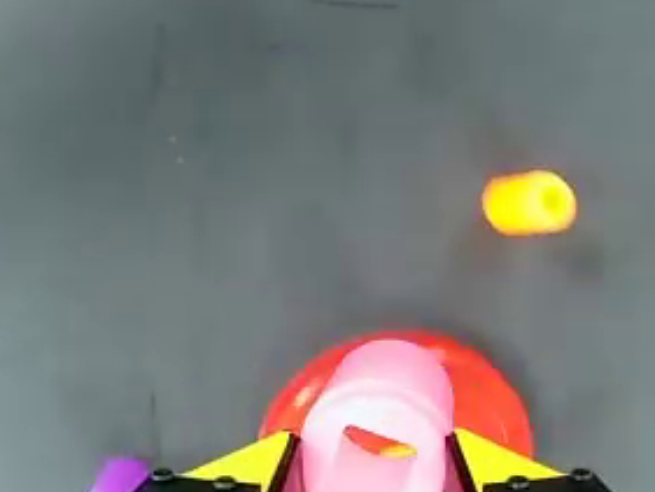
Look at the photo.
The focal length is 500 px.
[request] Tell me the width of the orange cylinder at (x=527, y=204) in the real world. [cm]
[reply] 3.4cm
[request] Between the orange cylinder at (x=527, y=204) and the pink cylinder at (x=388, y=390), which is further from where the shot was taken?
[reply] the orange cylinder
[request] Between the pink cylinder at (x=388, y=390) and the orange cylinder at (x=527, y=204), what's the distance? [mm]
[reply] 158mm
